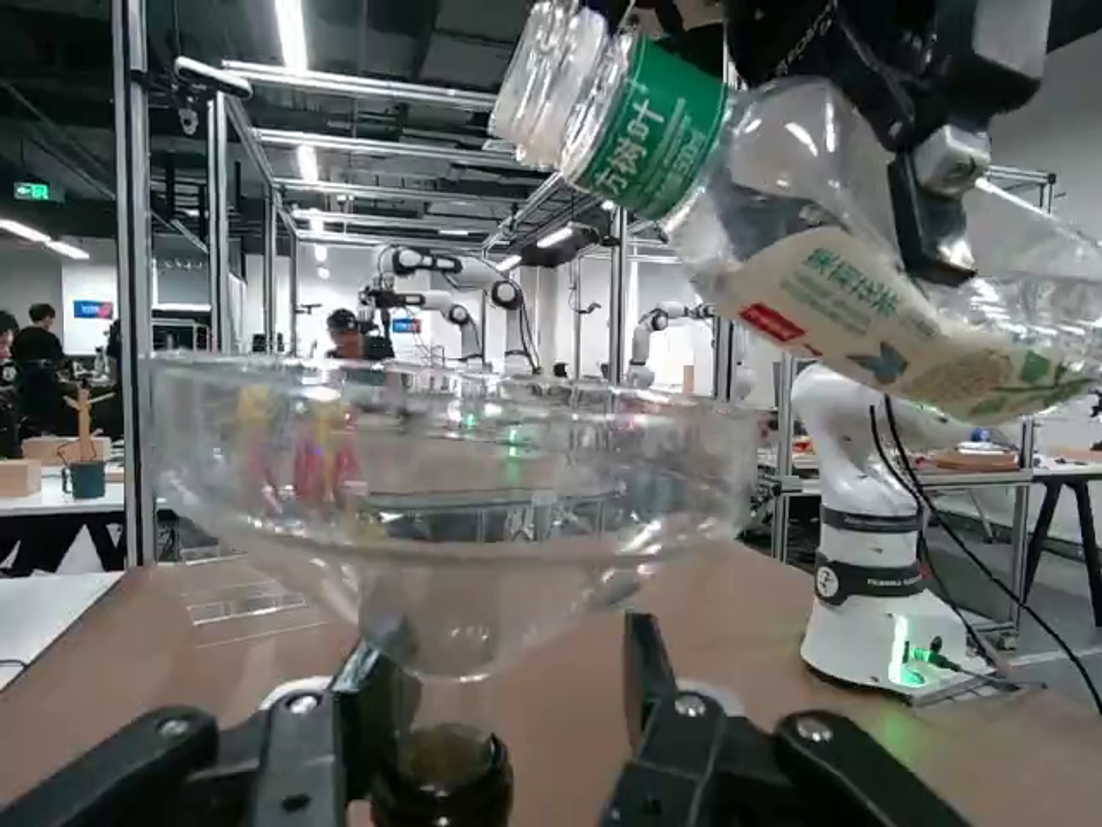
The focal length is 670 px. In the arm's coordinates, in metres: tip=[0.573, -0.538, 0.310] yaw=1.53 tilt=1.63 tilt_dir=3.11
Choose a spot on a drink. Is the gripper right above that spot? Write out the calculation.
Drink: at (810, 242)
Spot straight below the gripper: (518, 639)
Offset right in the image ~ 0.079 m
Offset up in the image ~ 0.039 m
Image right, in the arm's axes = (cos(yaw), sin(yaw)) = (cos(1.53), sin(1.53)) = (0.041, 0.999)
Image up, in the arm's axes = (-sin(yaw), cos(yaw)) = (-0.999, 0.041)
Move = offset right * image right + offset up * image up = 0.079 * (0.041, 0.999) + 0.039 * (-0.999, 0.041) = (-0.036, 0.081) m
Goal = tip + move = (0.573, -0.538) + (-0.036, 0.081) = (0.537, -0.457) m
Distance to move = sqrt((-0.036)**2 + 0.081**2) = 0.089 m
Lined up (within 0.02 m)? 0.089 >= 0.02, so no
